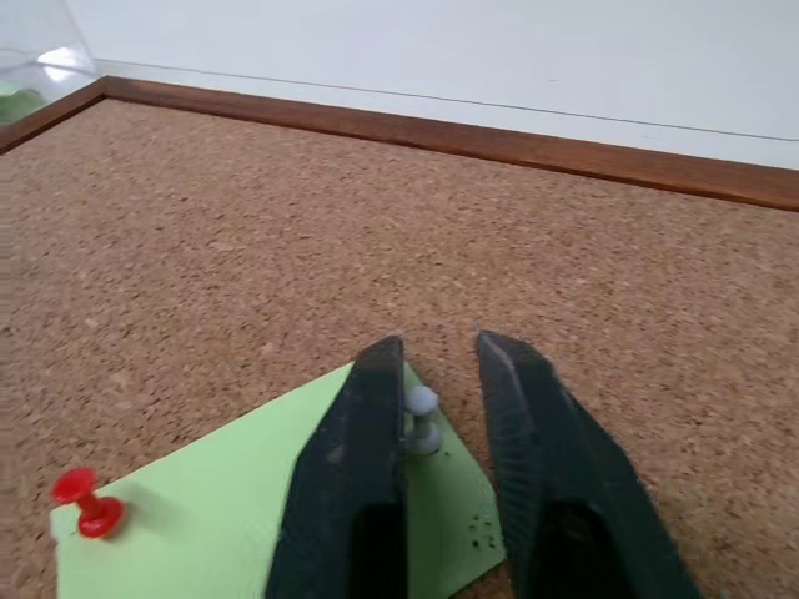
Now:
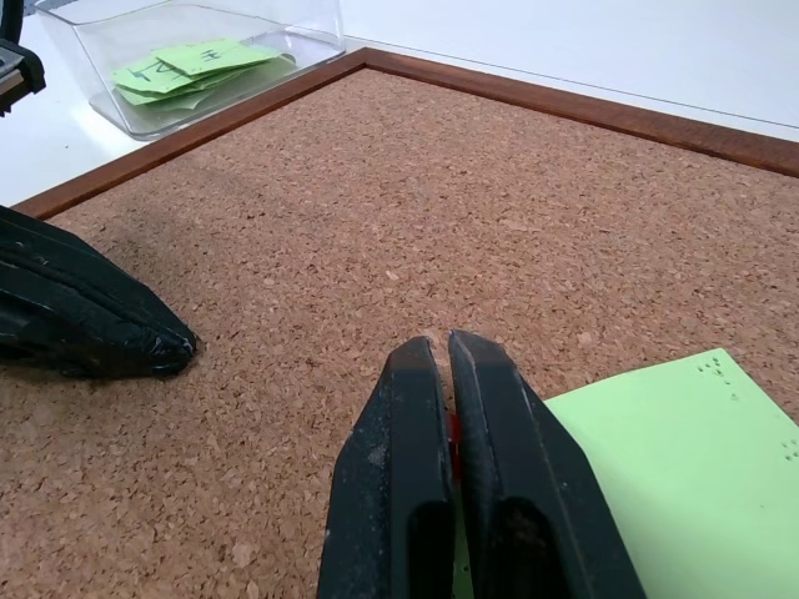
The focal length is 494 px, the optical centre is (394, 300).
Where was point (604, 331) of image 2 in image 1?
[286, 337]
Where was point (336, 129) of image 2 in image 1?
[62, 171]
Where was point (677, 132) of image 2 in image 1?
[384, 129]
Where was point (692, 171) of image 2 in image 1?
[393, 164]
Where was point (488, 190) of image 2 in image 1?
[205, 214]
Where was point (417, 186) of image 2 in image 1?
[135, 221]
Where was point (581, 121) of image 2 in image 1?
[305, 129]
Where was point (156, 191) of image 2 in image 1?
out of view
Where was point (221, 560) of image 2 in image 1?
out of view
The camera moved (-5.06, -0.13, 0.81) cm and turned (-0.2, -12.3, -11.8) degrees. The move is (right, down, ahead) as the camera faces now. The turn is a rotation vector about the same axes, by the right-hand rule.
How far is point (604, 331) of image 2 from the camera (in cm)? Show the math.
Same point in image 1: (286, 337)
Lens distortion: small
Corrected for the turn = (286, 337) rotated by (0.2, 12.3, 11.8) degrees = (388, 323)
Parallax in x = 388 - 604 = -216 px
Pixels from centre = 388 - 394 = -6 px
Depth = (focal length · move right - pixels from centre · move ahead) / parallax = (494 · (-5.06) - (-6) · 0.81) / (-216) = (-2499.64 - (-4.86)) / (-216) = -2494.78 / (-216) = 11.5 cm
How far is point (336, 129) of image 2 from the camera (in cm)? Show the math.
Same point in image 1: (62, 171)
Lens distortion: small
Corrected for the turn = (62, 171) rotated by (0.2, 12.3, 11.8) degrees = (226, 134)
Parallax in x = 226 - 336 = -110 px
Pixels from centre = 226 - 394 = -168 px
Depth = (focal length · move right - pixels from centre · move ahead) / parallax = (494 · (-5.06) - (-168) · 0.81) / (-110) = (-2499.64 - (-136.08)) / (-110) = -2363.56 / (-110) = 21.5 cm
